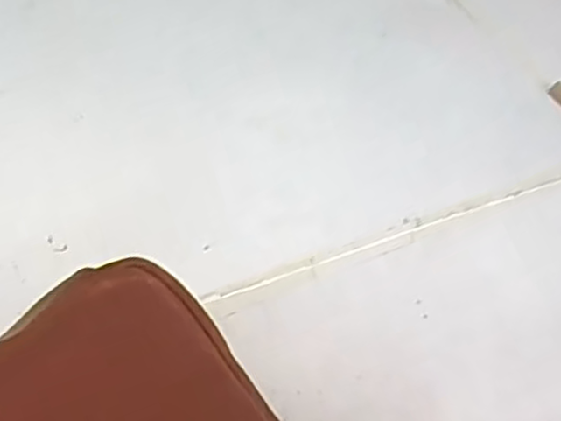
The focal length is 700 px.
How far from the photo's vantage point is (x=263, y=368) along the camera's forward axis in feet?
1.00

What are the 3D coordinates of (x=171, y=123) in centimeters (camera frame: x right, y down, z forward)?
(-6.0, -4.7, 37.6)

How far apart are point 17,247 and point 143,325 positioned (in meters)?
0.14

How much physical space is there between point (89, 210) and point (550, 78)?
28.7 centimetres

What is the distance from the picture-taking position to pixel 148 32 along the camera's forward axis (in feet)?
1.39

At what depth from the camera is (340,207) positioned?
363mm

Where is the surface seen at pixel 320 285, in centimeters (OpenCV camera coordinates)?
(1.8, 3.6, 33.5)

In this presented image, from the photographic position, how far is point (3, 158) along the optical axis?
347 mm

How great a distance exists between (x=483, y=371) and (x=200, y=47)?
23.9cm

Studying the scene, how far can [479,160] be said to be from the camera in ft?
1.31

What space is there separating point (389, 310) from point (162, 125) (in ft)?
0.50

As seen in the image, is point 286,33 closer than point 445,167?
No

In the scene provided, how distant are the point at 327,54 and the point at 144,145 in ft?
0.44

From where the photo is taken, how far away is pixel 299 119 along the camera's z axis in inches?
15.64

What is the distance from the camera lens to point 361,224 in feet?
1.18

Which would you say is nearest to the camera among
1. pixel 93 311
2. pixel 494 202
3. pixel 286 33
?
pixel 93 311

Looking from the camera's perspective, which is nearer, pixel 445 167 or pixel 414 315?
pixel 414 315

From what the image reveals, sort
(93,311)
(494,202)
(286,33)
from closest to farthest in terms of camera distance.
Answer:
(93,311) → (494,202) → (286,33)

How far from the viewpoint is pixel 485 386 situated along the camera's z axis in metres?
0.31

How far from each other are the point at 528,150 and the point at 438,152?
0.05 m

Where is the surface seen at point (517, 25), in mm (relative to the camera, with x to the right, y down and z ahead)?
(147, -116, 473)

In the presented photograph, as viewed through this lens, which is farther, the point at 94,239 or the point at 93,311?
the point at 94,239

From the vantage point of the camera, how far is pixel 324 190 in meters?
0.37
